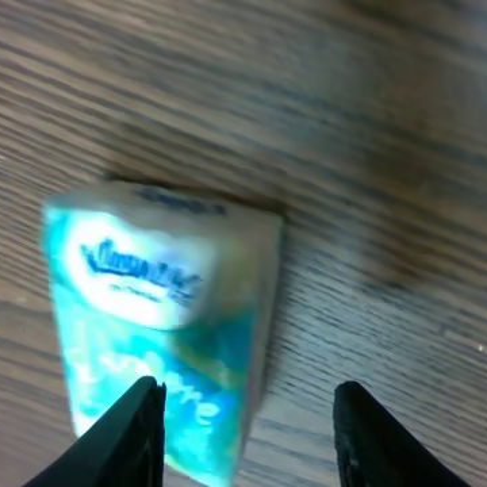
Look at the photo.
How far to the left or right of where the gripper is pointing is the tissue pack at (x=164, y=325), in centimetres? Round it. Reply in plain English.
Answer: The left-right offset of the tissue pack at (x=164, y=325) with respect to the end effector is 2 cm to the left.
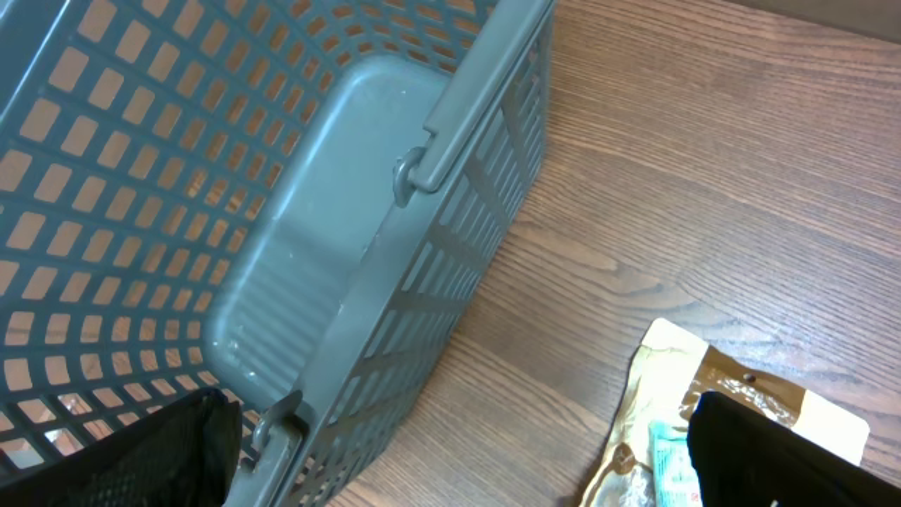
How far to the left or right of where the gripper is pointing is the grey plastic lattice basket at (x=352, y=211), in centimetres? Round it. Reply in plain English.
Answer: The left-right offset of the grey plastic lattice basket at (x=352, y=211) with respect to the end effector is 10 cm to the left.
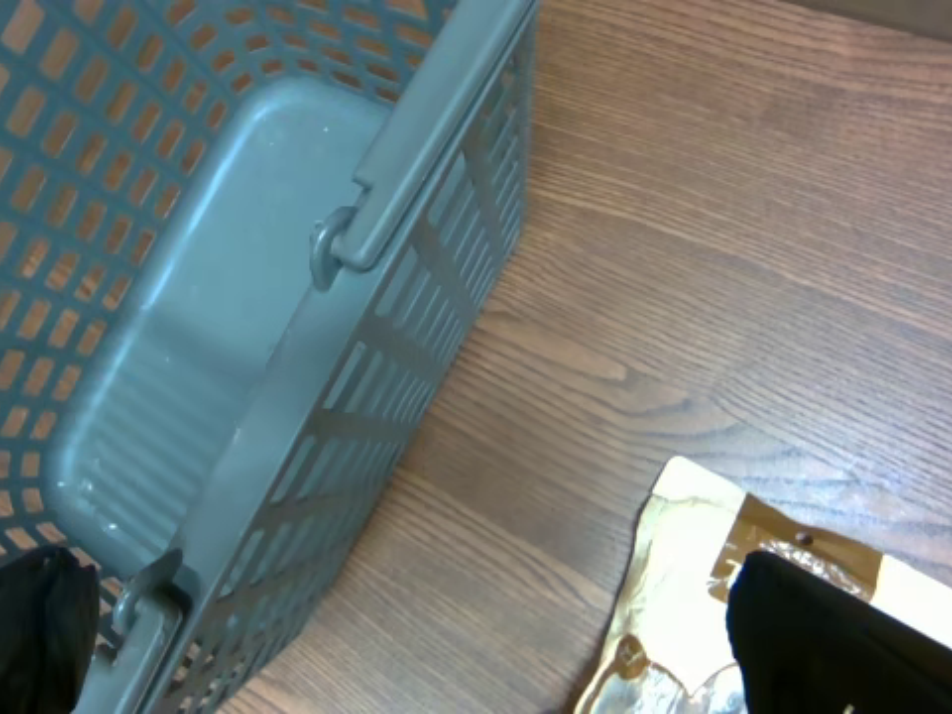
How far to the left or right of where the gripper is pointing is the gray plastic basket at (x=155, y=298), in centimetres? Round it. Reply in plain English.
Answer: The left-right offset of the gray plastic basket at (x=155, y=298) with respect to the end effector is 18 cm to the left.
